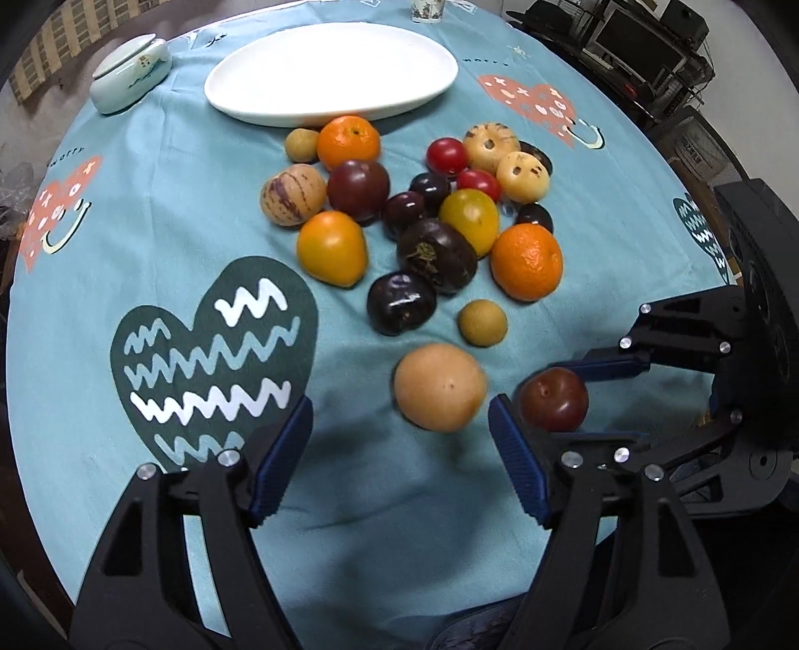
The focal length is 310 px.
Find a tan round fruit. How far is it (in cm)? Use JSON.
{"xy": [440, 387], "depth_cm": 13.3}
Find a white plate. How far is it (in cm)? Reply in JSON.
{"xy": [329, 69], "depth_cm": 24.6}
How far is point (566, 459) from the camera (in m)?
0.071
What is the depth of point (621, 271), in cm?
21.1
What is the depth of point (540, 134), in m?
0.258
